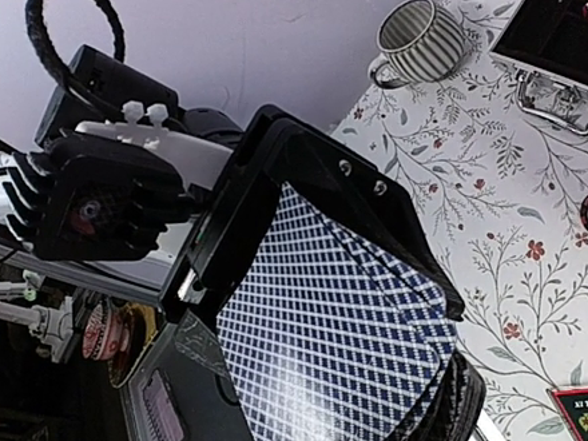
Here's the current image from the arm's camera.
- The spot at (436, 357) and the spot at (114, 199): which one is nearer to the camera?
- the spot at (436, 357)
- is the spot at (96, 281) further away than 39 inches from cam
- no
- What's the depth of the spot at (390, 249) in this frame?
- 5.2 inches
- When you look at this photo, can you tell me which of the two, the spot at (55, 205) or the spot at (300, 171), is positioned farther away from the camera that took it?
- the spot at (300, 171)
